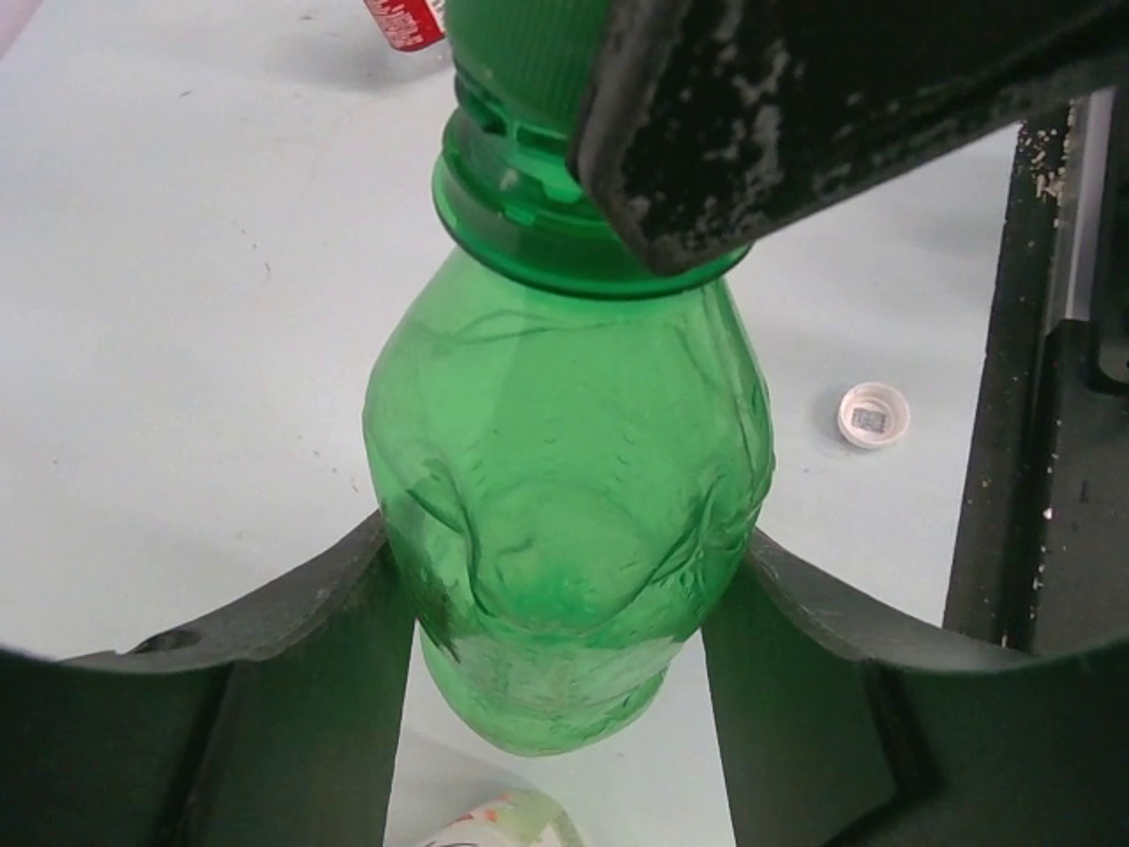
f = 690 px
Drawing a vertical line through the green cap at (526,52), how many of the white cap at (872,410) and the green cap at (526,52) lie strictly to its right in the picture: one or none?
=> One.
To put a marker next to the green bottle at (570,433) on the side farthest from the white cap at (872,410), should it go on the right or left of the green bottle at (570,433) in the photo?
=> Left.
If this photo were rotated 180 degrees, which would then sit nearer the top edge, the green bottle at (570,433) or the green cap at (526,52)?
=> The green bottle.
